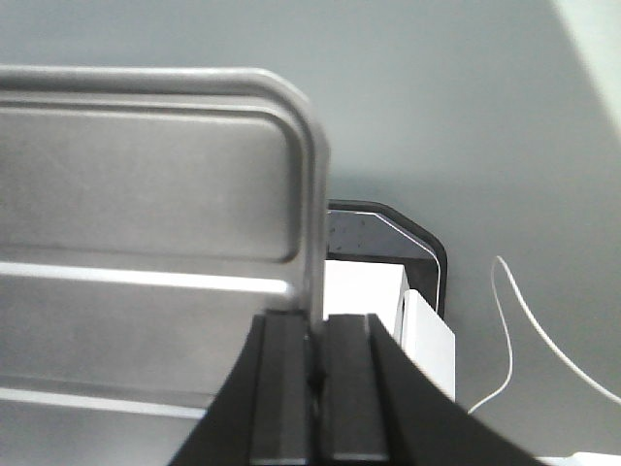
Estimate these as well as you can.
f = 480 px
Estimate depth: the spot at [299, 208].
5.1 in
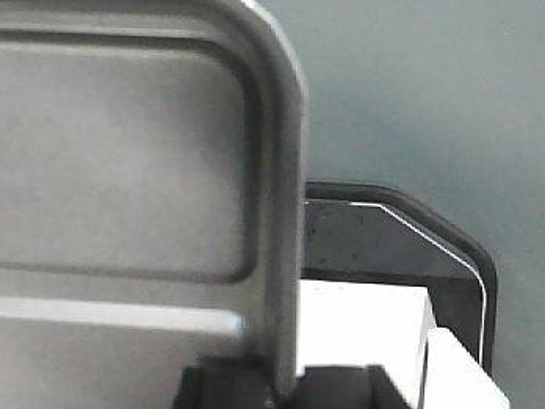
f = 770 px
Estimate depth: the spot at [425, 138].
37.3 in
